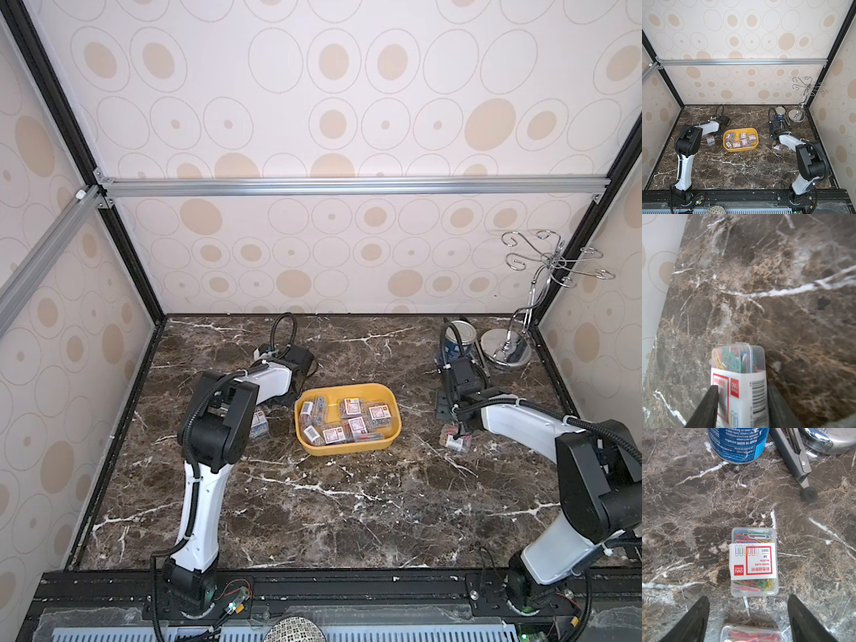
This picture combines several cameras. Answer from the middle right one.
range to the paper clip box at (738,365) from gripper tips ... 2.5 cm.
